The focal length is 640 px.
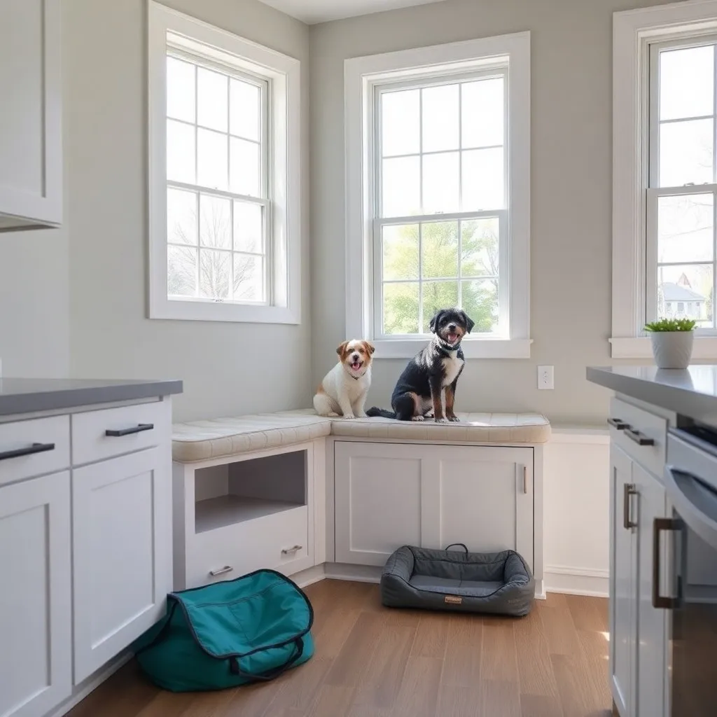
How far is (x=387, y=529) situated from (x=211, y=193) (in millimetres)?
1837

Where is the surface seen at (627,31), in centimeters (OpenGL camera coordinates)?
(128, 155, -301)

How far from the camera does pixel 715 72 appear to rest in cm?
300

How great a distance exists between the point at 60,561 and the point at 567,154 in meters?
2.81

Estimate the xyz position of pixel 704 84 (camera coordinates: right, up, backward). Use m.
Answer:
(1.64, 1.30, -3.02)

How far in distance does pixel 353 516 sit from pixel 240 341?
3.45 ft

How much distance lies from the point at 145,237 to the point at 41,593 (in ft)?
5.57

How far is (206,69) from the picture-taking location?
3.16m

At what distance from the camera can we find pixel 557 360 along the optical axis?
3.16 metres

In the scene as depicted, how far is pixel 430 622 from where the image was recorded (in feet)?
8.02

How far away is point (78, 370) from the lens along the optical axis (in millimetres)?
2527

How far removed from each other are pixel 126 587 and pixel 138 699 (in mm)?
372

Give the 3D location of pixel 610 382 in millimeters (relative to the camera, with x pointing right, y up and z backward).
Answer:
(608, -58, -1534)

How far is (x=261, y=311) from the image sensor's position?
10.9ft

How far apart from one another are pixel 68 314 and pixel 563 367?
2.26 m

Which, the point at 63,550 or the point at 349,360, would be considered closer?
the point at 63,550

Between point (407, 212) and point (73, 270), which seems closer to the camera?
point (73, 270)

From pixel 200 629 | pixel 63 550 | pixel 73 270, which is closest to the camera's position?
pixel 63 550

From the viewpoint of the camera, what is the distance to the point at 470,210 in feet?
11.1

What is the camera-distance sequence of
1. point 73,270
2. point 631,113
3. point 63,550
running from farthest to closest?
1. point 631,113
2. point 73,270
3. point 63,550

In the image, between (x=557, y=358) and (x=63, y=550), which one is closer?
(x=63, y=550)

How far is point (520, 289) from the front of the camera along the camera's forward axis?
3191 millimetres

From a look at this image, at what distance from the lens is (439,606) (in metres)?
2.48
